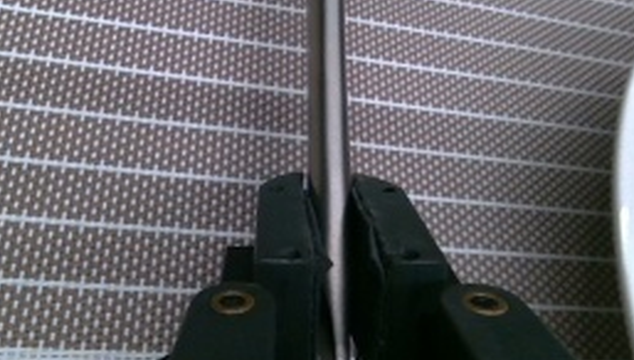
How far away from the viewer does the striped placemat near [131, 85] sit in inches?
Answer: Depth: 4.8 inches.
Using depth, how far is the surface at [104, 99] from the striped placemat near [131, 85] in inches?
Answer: My estimate is 0.3 inches.
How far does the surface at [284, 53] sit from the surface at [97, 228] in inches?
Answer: Approximately 2.5 inches.
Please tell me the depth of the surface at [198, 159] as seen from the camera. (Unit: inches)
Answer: I'd estimate 4.7 inches.
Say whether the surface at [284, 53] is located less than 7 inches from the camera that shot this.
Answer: yes
